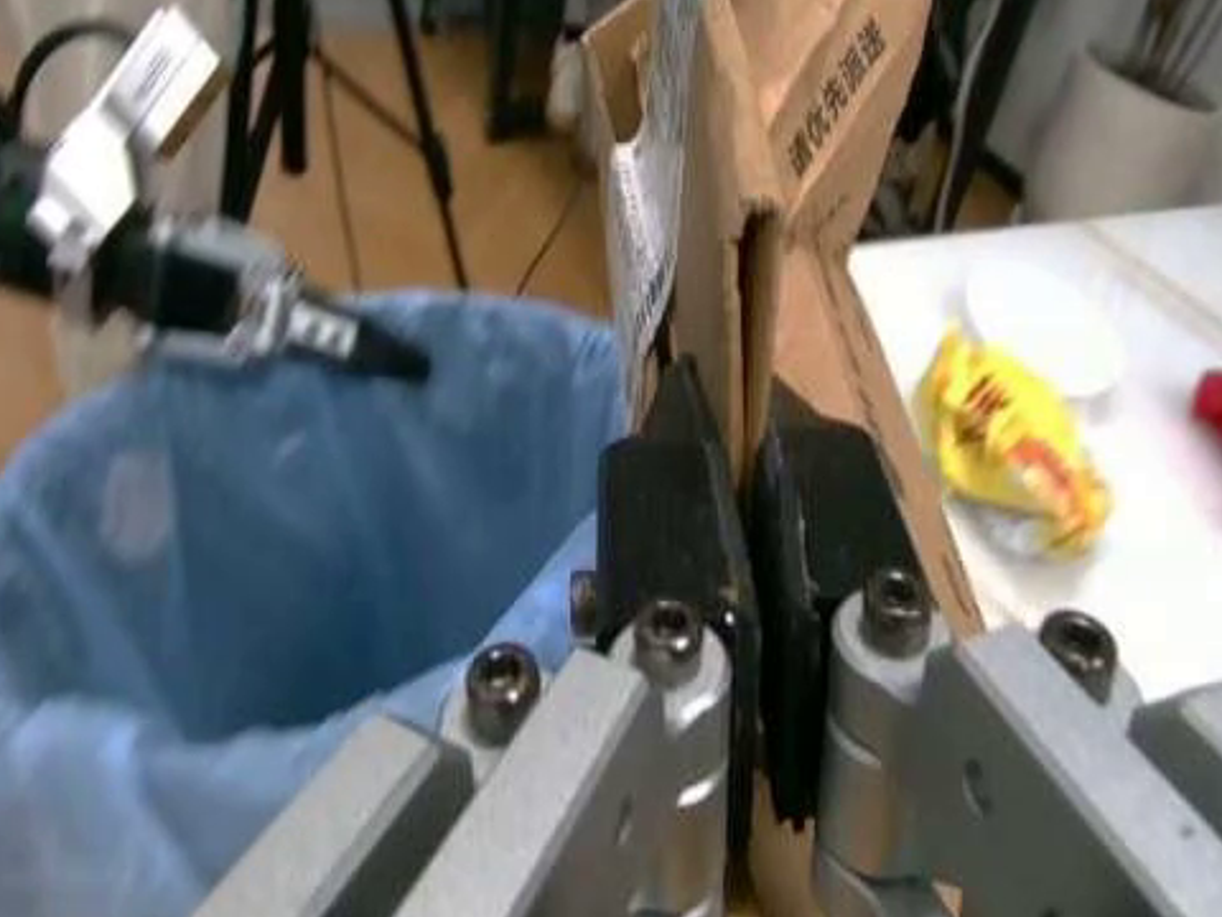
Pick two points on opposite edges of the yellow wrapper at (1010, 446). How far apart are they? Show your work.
Real size ≈ 6.3 cm
Endpoints: (971, 502), (1052, 388)
Size in the image = √((1052 − 971)² + (502 − 388)²) = 140 px
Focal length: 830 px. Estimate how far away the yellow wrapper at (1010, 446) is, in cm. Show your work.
Distance from the camera = focal length × real size / size in the image = 830 × 6.3 / 140 = 37.4 cm
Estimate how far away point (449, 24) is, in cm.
260.0
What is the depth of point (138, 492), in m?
0.315
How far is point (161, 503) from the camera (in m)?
0.325
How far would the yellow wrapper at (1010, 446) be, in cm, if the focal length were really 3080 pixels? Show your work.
Distance from the camera = focal length × real size / size in the image = 3080 × 6.3 / 140 = 138.6 cm
